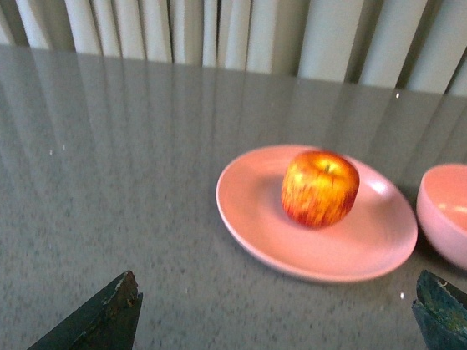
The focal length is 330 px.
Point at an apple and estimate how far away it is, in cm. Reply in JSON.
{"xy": [322, 181], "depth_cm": 28.2}
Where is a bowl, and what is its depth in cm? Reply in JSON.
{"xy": [463, 198], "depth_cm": 35.8}
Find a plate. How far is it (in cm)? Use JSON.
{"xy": [367, 246], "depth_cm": 31.1}
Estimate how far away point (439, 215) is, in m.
0.277
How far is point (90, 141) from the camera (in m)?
0.415
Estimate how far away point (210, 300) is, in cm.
25.6
